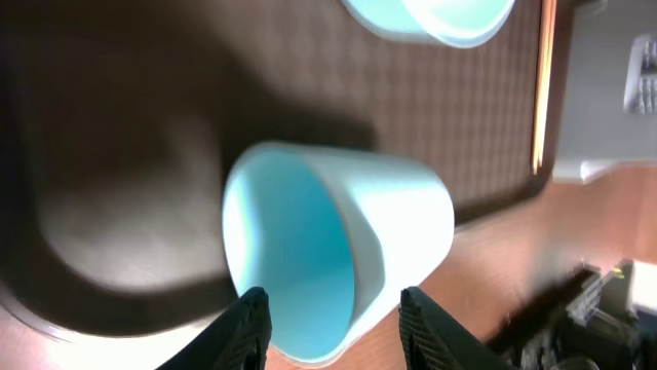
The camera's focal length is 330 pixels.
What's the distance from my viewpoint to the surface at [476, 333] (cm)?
About 32.3 centimetres.
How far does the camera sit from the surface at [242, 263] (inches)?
The camera is 5.6 inches from the surface at [242, 263].
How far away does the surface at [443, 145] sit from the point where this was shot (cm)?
Close to 23.4 centimetres.
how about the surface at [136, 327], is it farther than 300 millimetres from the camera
No
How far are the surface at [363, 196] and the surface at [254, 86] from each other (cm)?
Somewhere around 7.3 centimetres.
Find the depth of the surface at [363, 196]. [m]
The camera is 0.106 metres from the surface at [363, 196].
